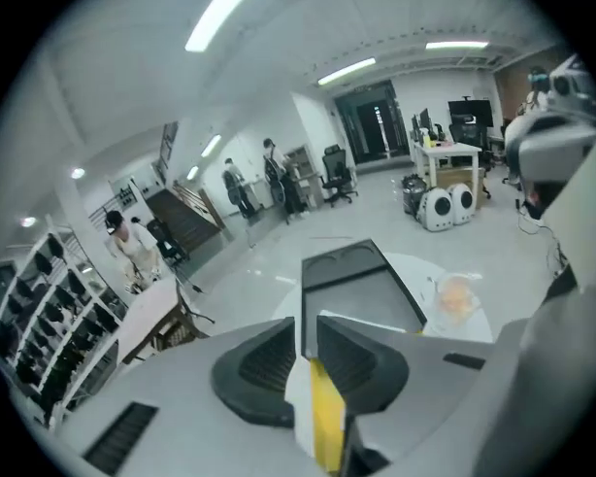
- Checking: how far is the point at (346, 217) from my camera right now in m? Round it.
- 2.2 m.
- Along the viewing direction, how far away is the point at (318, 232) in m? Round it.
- 2.1 m.
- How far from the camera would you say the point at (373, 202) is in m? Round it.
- 2.3 m.
